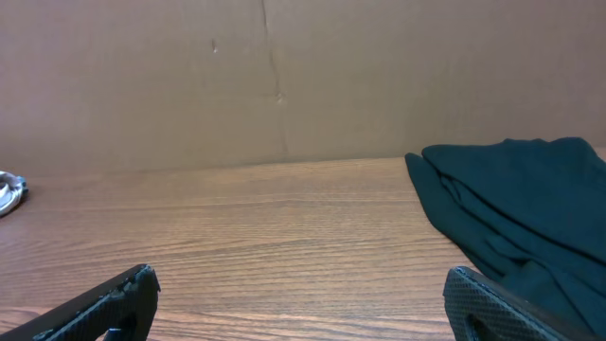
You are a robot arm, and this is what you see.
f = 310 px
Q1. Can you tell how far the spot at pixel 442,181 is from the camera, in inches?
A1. 19.2 inches

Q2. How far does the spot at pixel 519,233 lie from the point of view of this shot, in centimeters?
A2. 34.5 centimeters

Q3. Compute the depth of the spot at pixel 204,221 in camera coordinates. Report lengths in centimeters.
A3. 48.4 centimeters

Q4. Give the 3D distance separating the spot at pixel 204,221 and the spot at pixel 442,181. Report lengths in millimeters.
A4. 383 millimeters

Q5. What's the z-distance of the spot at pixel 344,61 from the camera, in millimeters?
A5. 558 millimeters

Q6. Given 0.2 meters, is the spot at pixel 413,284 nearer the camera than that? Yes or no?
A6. no

